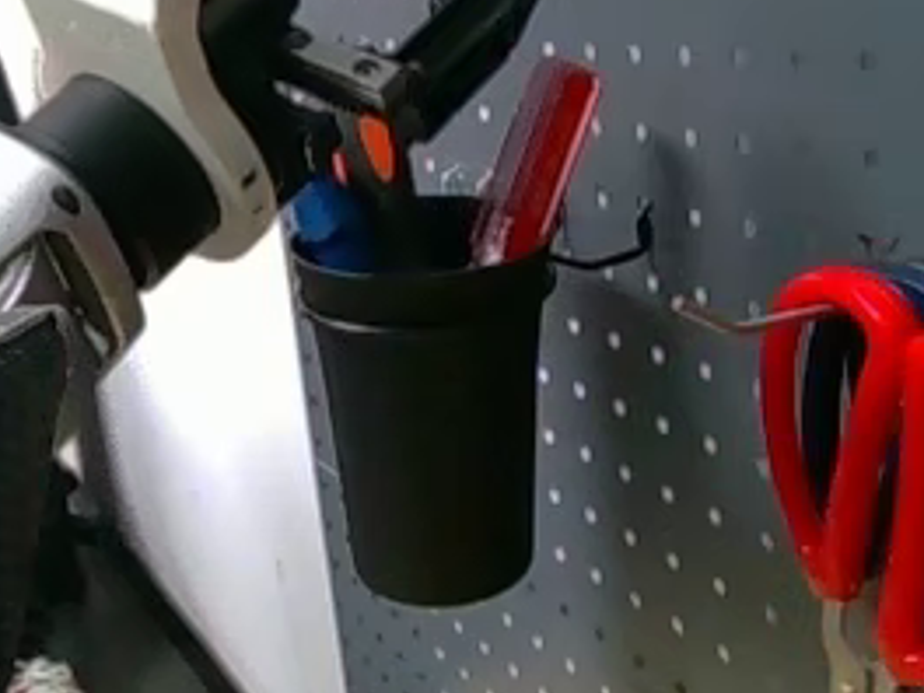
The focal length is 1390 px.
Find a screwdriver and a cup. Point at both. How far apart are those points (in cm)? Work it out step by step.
Screwdriver: pixel (530, 169), depth ≈ 41.8 cm
Cup: pixel (432, 407), depth ≈ 41.4 cm
Gap in the image plane ≈ 7.7 cm
Depth gap = 41.8 - 41.4 = 0.4 cm
Total distance = √(gap in the image plane² + depth gap²) = √(7.7² + 0.4²) = 7.7 cm
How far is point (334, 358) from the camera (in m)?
0.426
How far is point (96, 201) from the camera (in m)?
0.303
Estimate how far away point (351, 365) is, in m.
0.417
